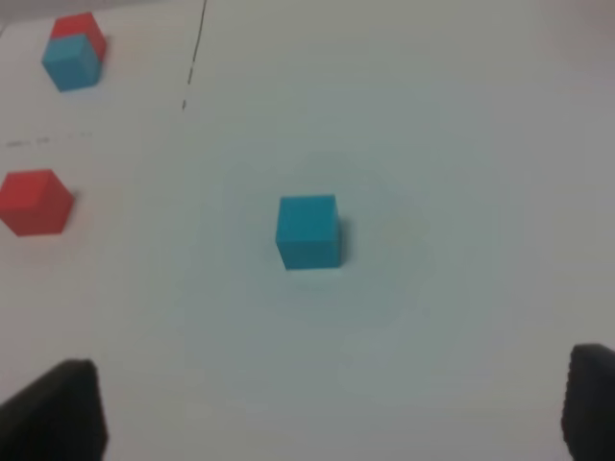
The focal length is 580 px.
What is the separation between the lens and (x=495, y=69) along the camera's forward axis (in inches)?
21.79

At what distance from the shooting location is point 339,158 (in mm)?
508

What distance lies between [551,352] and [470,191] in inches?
5.65

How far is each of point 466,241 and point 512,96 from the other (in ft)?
0.560

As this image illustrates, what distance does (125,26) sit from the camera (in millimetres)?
683

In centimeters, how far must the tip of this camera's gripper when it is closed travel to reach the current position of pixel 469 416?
26.9

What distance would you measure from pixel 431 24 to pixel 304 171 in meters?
0.236

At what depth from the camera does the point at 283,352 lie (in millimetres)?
400

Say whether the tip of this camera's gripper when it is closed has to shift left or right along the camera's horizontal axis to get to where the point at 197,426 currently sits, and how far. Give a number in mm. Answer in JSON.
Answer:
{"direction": "left", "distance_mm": 74}

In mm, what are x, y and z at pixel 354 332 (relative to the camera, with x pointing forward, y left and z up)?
(403, -31, -70)

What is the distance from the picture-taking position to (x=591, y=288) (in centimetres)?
39.9

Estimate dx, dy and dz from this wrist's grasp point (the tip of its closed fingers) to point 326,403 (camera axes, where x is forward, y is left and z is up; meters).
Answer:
(0.255, -0.008, -0.080)

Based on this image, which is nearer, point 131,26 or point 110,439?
point 110,439

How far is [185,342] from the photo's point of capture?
0.415 meters

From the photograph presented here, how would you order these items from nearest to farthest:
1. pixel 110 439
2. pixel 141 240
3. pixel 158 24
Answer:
pixel 110 439, pixel 141 240, pixel 158 24

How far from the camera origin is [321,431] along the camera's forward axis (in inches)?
14.37

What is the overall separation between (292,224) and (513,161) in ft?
0.648

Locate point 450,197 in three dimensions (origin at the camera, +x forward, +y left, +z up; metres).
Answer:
(0.464, -0.111, 0.027)

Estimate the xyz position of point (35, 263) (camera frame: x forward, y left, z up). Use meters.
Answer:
(0.475, 0.221, -0.026)

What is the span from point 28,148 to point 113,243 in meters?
0.166

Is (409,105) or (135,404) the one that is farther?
(409,105)

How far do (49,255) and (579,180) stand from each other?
0.425 metres

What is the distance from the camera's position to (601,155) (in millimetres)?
473

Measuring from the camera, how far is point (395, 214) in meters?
0.461

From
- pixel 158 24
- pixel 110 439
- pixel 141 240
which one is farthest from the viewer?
pixel 158 24

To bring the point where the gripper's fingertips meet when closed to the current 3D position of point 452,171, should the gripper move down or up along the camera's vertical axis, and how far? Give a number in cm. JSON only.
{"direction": "up", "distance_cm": 7.9}
